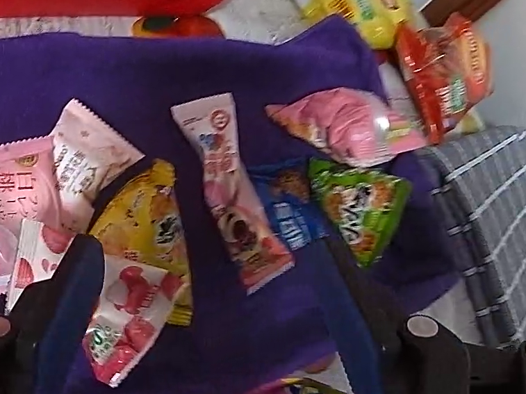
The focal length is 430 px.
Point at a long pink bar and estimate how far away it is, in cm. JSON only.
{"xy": [230, 194], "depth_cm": 24.9}
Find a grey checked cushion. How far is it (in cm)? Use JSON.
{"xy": [508, 208], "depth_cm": 38.6}
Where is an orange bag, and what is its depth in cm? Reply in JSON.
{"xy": [445, 76], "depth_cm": 39.3}
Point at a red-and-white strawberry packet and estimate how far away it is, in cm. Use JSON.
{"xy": [126, 312], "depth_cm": 18.3}
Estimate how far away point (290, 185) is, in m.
0.28
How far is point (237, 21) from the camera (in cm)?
37.2
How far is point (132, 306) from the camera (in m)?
0.18
